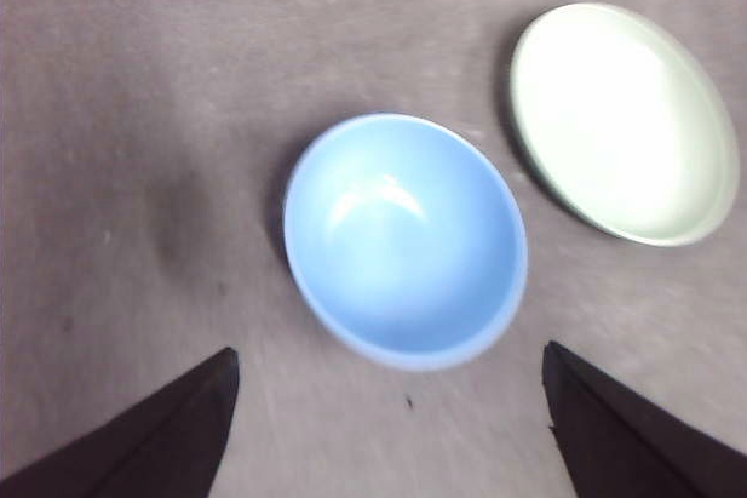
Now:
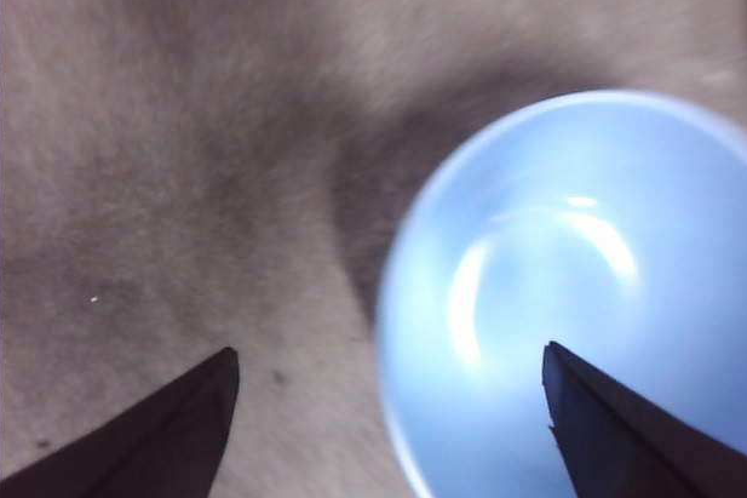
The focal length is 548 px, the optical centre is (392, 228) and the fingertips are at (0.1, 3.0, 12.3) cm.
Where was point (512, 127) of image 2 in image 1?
[346, 131]
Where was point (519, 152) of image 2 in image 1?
[353, 148]
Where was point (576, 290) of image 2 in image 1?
[395, 232]
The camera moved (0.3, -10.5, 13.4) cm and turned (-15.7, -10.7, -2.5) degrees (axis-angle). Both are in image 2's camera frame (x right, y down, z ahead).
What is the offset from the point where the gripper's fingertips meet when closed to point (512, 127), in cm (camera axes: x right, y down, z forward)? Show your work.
Same point in image 1: (346, 131)
Lens distortion: small
With the camera's turn undone = (346, 131) rotated by (15.7, 10.7, 2.5) degrees = (458, -37)
Shift in y = -37 − 127 = -164 px
Pixels from centre = -37 − 228 = -265 px
Depth = (focal length × move down − pixels from centre × move ahead) ÷ shift = (548 × (-10.5) − (-265) × 13.4) ÷ (-164) = (-5754 − (-3551)) ÷ (-164) = -2203 ÷ (-164) = 13.4 cm
Right of the camera = (x − centre x) × depth ÷ focal length = (512 − 392) × 13.4 ÷ 548 = 2.9 cm
Down from the camera = (y − centre y) × depth ÷ focal length = (127 − 228) × 13.4 ÷ 548 = -2.5 cm
Offset = (right, down, depth) − fingertips = (2.9, -2.5, 13.4) − (0.1, 3.0, 12.3) = (2.8, -5.5, 1.1) cm
Would closing now pinch that exact spot? no
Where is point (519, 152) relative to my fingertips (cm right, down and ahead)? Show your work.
Same point in image 1: (353, 148)
Lens distortion: small
With the camera's turn undone = (353, 148) rotated by (15.7, 10.7, 2.5) degrees = (465, -17)
Shift in y = -17 − 152 = -169 px
Pixels from centre = -17 − 228 = -245 px
Depth = (focal length × move down − pixels from centre × move ahead) ÷ shift = (548 × (-10.5) − (-245) × 13.4) ÷ (-169) = (-5754 − (-3283)) ÷ (-169) = -2471 ÷ (-169) = 14.6 cm
Right of the camera = (x − centre x) × depth ÷ focal length = (519 − 392) × 14.6 ÷ 548 = 3.4 cm
Down from the camera = (y − centre y) × depth ÷ focal length = (152 − 228) × 14.6 ÷ 548 = -2.0 cm
Offset = (right, down, depth) − fingertips = (3.4, -2.0, 14.6) − (0.1, 3.0, 12.3) = (3.3, -5.0, 2.3) cm
Would closing now pinch that exact spot? no
